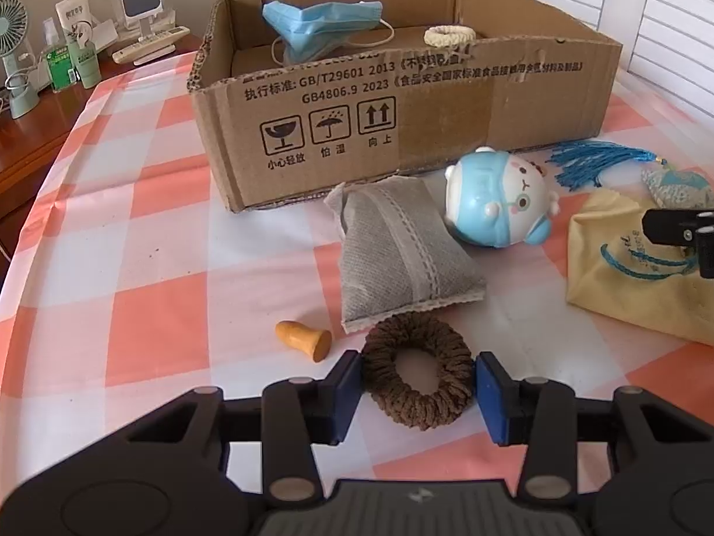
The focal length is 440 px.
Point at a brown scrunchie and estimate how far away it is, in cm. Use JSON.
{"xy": [410, 407], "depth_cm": 14.0}
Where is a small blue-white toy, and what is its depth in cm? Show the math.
Position in the image: (500, 202)
Endpoints: (501, 247), (502, 152)
Size in the image = sqrt((502 - 501)**2 + (247 - 152)**2) = 95 px
Real size ~ 4.4 cm
Distance from the camera = focal length * real size / size in the image = 440 * 4.4 / 95 = 20.4 cm
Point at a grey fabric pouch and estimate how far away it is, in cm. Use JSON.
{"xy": [400, 257], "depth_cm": 17.8}
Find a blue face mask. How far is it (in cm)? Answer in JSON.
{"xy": [313, 31], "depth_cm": 28.6}
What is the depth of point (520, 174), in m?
0.188
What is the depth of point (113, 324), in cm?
17.2
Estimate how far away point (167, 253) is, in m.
0.205
